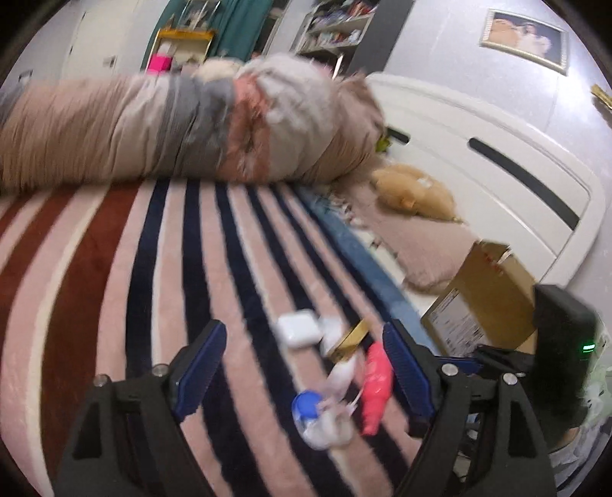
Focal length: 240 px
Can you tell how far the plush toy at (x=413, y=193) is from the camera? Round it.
21 in
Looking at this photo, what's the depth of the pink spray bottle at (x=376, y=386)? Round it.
8 in
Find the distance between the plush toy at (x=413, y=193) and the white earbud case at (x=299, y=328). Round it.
18 in
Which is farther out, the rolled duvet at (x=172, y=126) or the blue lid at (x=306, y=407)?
the rolled duvet
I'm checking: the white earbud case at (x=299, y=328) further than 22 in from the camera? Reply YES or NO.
NO
